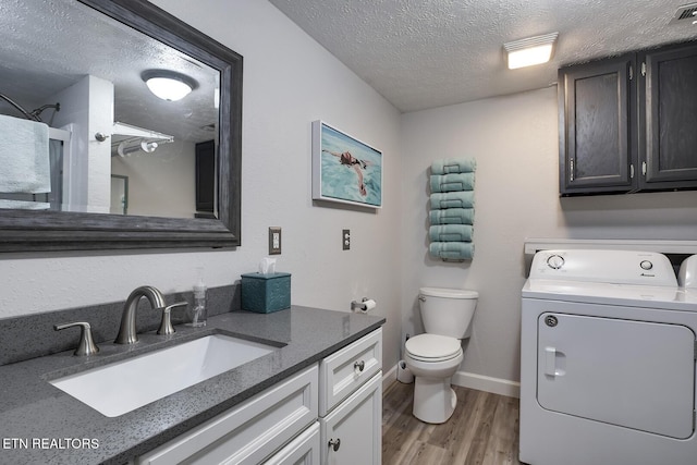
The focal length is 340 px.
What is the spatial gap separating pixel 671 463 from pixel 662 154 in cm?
152

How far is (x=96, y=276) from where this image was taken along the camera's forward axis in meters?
0.97

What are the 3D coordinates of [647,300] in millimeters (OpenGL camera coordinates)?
(1346, -304, -1524)

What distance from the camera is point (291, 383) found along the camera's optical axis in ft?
2.79

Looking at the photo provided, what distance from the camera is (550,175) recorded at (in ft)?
7.88

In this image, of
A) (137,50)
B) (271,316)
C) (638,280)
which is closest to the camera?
(137,50)

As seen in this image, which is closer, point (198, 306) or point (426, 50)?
point (198, 306)

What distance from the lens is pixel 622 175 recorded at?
194 centimetres

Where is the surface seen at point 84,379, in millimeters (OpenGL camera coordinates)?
(-633, -352, -811)

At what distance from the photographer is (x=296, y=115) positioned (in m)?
1.70

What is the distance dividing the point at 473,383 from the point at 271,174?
2.23 metres

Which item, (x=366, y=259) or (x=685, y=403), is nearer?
(x=685, y=403)

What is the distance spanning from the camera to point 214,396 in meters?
0.68

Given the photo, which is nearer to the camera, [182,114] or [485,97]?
[182,114]

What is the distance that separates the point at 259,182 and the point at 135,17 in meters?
0.68

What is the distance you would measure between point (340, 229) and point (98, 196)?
1295 millimetres

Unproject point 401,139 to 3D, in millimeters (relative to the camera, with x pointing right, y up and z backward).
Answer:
(459, 804, -2939)

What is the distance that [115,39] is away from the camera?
1.00 m

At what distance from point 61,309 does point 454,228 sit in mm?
2322

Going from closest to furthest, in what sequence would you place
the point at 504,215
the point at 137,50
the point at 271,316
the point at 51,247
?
the point at 51,247 → the point at 137,50 → the point at 271,316 → the point at 504,215

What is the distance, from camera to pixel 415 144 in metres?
2.88

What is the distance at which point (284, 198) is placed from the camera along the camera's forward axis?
162 centimetres

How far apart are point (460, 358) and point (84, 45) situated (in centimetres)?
230
